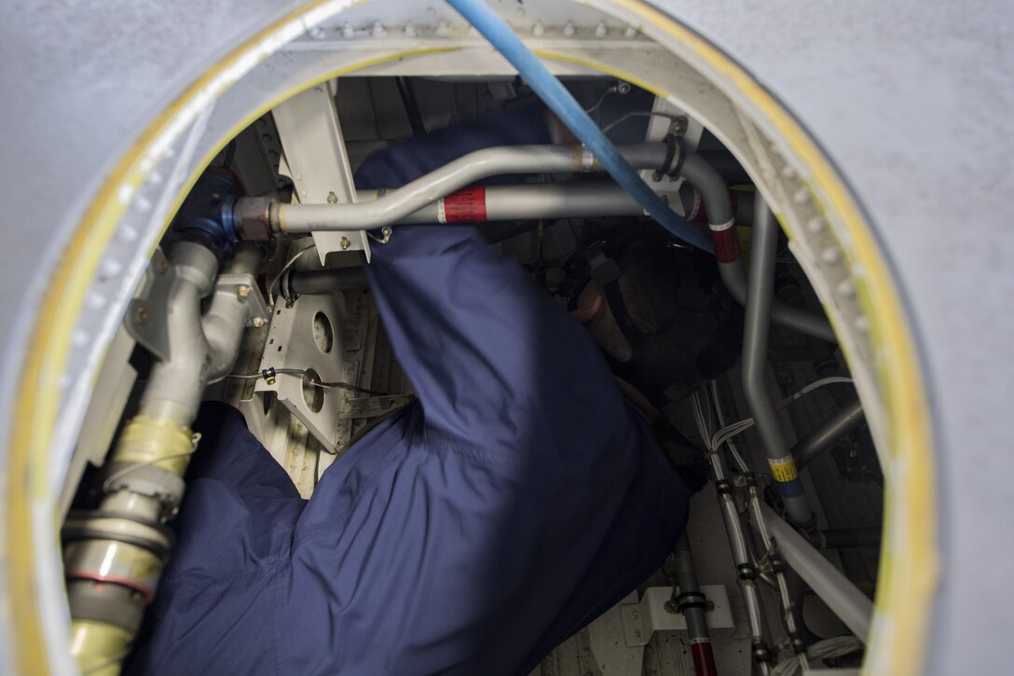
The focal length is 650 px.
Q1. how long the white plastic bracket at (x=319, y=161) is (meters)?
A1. 0.169 m

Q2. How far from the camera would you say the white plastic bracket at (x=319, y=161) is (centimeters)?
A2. 68.7 cm

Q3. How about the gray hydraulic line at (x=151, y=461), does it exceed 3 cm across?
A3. Yes

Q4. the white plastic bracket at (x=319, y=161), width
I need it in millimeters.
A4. 62 mm

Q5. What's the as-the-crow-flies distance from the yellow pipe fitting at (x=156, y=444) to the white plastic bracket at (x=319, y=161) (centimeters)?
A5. 32.3 cm

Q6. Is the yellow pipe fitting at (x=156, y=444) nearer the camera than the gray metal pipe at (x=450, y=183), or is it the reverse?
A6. The yellow pipe fitting

